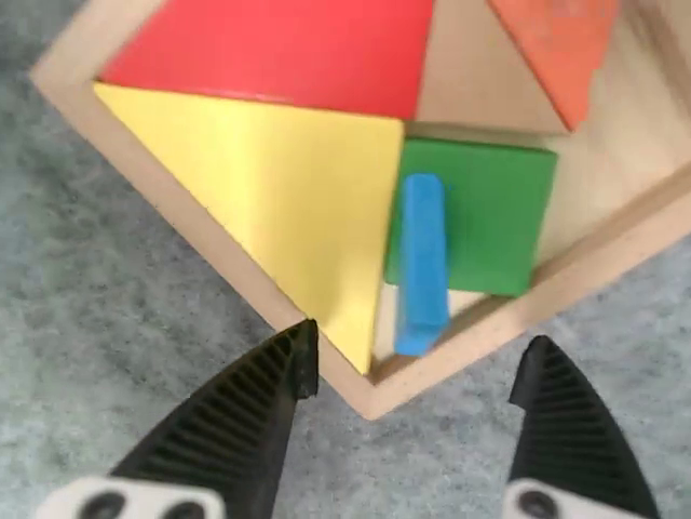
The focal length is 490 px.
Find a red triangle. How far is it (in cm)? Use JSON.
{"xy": [337, 54], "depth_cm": 10.2}
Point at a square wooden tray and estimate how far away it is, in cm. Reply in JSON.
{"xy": [620, 205], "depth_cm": 12.1}
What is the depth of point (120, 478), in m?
0.076
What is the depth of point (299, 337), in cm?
11.9
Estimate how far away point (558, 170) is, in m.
0.119
